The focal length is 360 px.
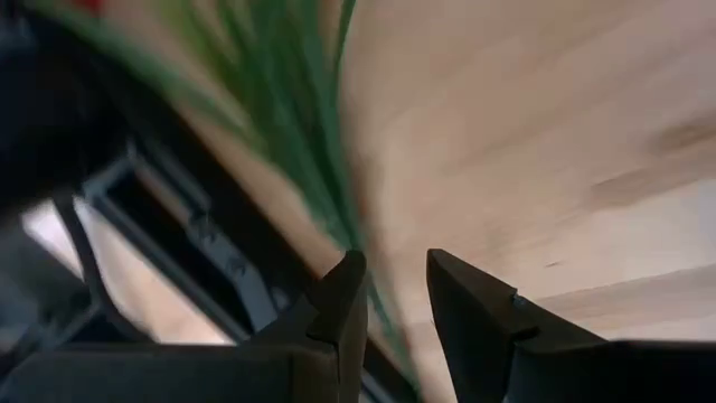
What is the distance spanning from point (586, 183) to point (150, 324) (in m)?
0.336

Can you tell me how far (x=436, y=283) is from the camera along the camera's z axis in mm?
92

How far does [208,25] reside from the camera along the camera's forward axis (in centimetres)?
13.9

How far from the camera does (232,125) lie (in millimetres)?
163

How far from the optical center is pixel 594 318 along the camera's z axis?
16.5cm

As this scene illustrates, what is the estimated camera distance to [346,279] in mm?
82

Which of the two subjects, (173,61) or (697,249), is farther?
(173,61)

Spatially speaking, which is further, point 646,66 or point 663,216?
point 663,216

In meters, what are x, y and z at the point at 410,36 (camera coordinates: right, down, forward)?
(0.016, -0.056, 0.120)

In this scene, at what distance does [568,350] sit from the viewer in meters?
0.043

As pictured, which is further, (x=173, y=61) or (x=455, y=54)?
(x=173, y=61)

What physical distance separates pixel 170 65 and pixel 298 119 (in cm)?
6.2

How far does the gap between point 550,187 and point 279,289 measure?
131 mm

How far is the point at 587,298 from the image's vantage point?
0.160 meters

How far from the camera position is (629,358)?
0.035 metres

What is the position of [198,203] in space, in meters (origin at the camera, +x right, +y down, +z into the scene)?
(-0.079, -0.001, 0.176)

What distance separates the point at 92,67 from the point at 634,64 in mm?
175
